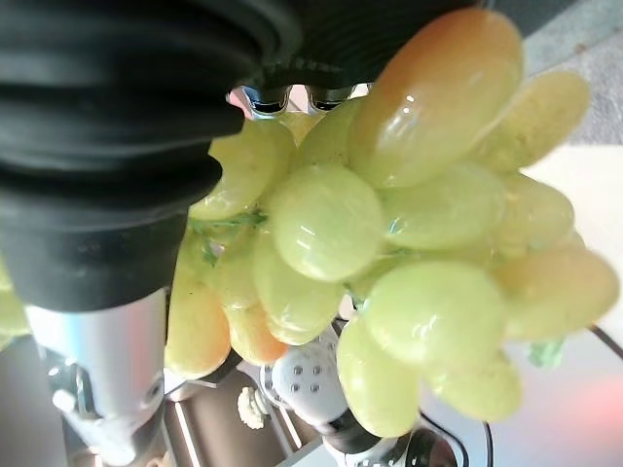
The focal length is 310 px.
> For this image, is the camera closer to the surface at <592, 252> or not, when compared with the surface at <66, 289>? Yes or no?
no
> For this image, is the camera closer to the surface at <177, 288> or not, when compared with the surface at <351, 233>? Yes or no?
no
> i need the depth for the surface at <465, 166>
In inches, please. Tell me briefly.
3.4 inches or so.
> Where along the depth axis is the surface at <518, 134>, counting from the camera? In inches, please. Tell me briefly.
Estimated at 3.5 inches.
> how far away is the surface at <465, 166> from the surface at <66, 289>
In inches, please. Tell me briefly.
Somewhere around 3.8 inches.
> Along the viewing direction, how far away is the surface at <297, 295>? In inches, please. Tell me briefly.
3.5 inches, roughly.
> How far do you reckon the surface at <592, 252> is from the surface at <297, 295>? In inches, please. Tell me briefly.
roughly 3.2 inches
